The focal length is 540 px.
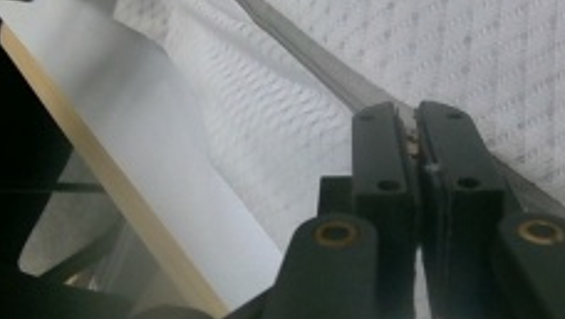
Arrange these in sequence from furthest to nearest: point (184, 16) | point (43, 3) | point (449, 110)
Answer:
point (43, 3) > point (184, 16) > point (449, 110)

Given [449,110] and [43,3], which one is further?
[43,3]

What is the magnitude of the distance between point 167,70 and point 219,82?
7.3 cm

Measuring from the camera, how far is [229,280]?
0.781 ft

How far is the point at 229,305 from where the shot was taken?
23.6cm

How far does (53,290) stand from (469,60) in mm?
463

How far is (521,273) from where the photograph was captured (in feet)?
0.201

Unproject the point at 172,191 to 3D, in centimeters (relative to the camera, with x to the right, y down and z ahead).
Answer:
(-5.3, 1.5, 28.0)

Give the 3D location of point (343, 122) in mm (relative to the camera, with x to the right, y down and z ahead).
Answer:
(22, -13, 187)

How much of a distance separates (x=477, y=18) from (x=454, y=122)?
0.236ft

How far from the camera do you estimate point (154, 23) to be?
0.285 metres

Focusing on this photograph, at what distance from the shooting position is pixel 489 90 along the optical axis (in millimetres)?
154

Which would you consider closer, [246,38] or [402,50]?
[402,50]

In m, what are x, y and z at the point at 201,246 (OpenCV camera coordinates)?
(-0.035, 0.039, 0.255)

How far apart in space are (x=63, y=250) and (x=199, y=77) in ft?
5.713

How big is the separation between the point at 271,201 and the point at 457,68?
0.087 meters

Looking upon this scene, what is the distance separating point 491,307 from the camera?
0.260 ft

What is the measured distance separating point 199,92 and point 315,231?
0.188 meters

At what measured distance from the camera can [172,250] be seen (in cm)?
27.2

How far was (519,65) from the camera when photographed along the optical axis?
14.9 cm

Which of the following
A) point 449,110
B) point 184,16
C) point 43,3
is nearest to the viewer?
point 449,110

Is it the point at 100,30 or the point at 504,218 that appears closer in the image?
the point at 504,218

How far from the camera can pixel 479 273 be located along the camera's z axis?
8.0 cm
